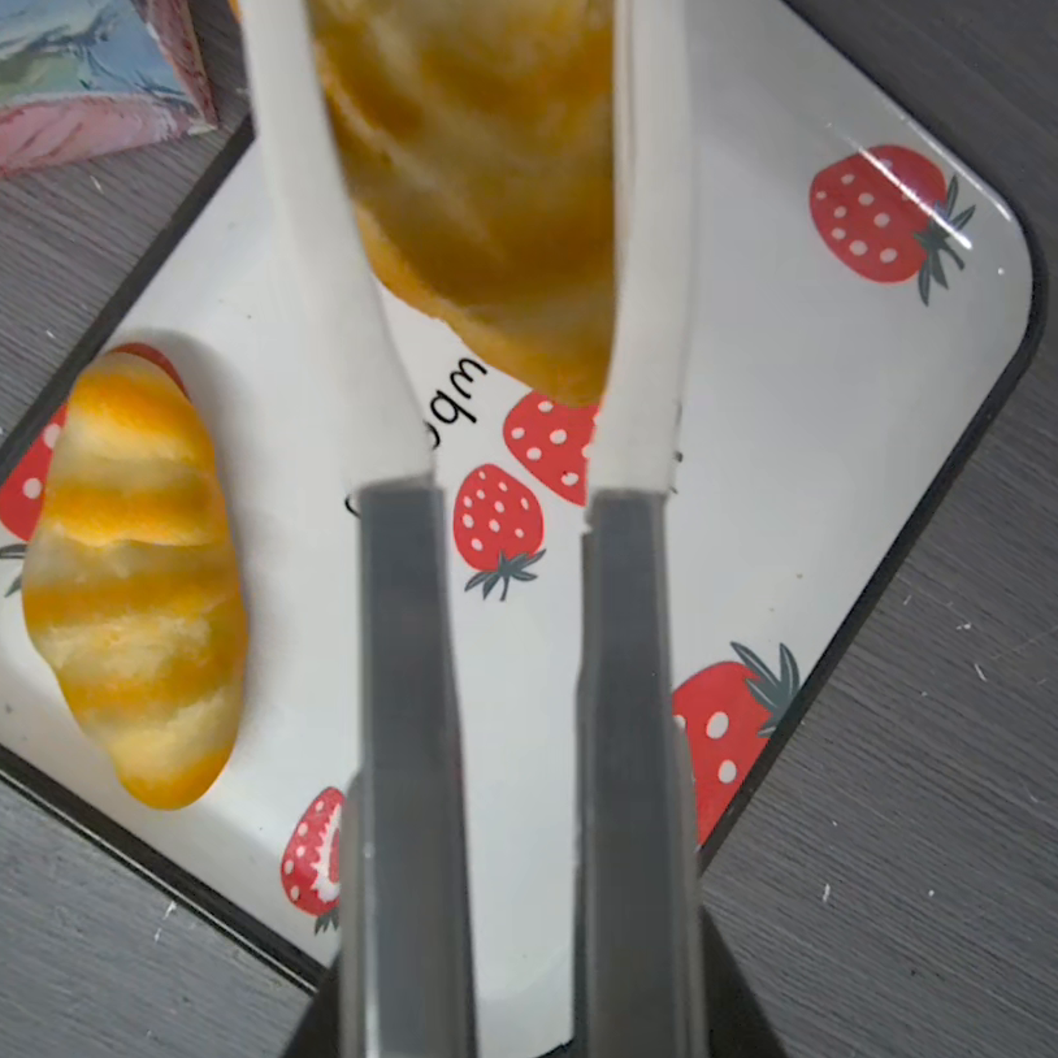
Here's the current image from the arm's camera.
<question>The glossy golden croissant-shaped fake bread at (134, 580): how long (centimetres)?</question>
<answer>I make the glossy golden croissant-shaped fake bread at (134, 580) about 12.9 cm.</answer>
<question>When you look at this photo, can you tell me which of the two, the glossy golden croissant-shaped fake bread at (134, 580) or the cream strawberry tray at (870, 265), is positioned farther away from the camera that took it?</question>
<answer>My answer is the cream strawberry tray.</answer>
